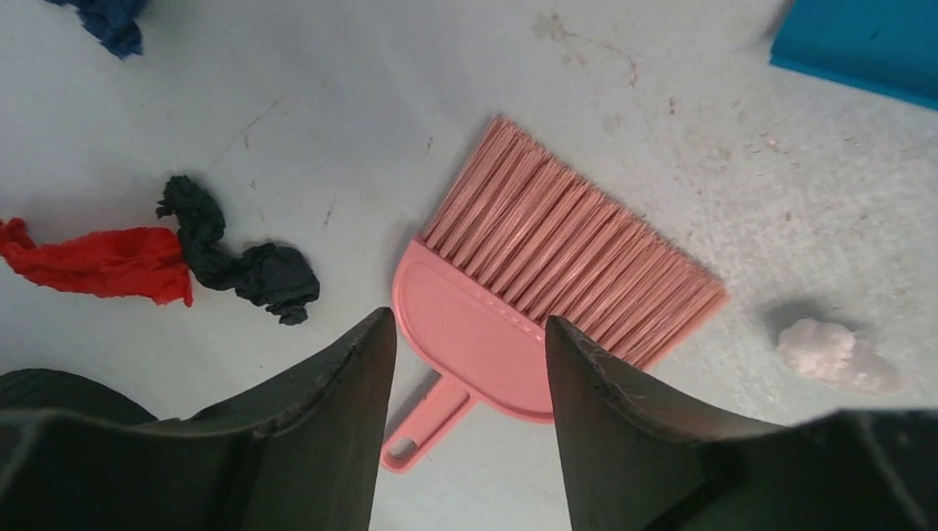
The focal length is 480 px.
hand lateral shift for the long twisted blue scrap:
13.9 centimetres left
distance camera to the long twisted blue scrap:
18.3 centimetres
